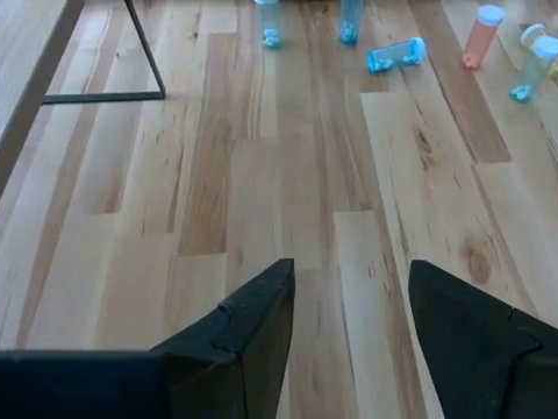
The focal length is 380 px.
which direction does the pink bottle at [488, 28] have to move sideways to be centered in the pic? left
Going by the photo, to move the blue bottle at [351, 19] to where the white cap at [548, 48] is, would you go right or left? right
For the gripper to avoid the white cap at [548, 48], is the correct image-space direction down or up? down
